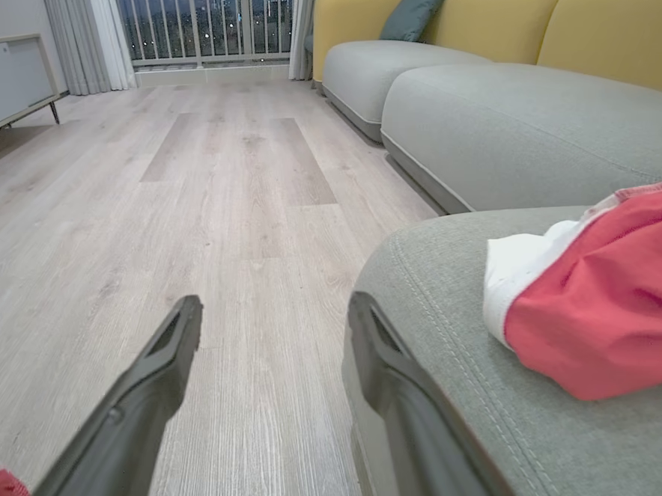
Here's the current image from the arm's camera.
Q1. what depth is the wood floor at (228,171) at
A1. 1542 millimeters

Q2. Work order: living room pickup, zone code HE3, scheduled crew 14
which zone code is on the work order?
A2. The zone code is HE3.

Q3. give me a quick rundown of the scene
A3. It's a living room with a pale wood-look floor and grey and yellow upholstered seating along the right. A red and white cloth lies on the nearest grey seat, and two dark gripper fingers point in from the bottom. At the far end there are curtains and a window with a railing, with city lights beyond.

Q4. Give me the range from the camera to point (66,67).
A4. 2896 millimeters

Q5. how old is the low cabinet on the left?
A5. Can't tell its age from a photo.

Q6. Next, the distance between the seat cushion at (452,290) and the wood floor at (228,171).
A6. 1367 millimeters

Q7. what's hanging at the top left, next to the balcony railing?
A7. Grey and white curtains

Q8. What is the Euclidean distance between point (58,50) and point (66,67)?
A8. 141 millimeters

